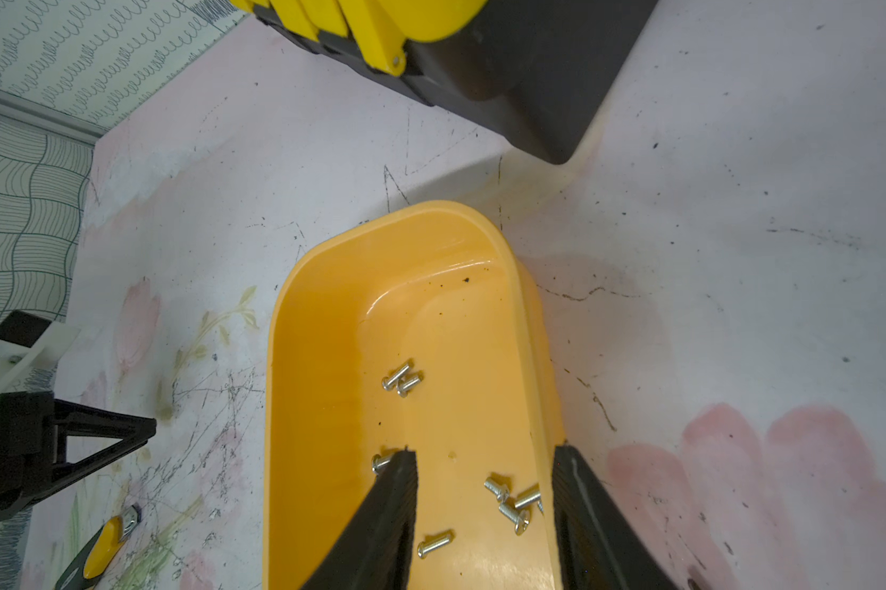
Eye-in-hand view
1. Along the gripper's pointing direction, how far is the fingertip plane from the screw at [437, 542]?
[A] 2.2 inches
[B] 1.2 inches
A
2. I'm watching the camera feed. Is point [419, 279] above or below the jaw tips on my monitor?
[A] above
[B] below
A
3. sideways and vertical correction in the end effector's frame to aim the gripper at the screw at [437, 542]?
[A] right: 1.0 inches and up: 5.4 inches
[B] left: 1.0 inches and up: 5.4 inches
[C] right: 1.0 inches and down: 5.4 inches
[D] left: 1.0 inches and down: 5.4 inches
D
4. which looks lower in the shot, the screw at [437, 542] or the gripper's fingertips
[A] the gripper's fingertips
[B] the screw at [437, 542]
B
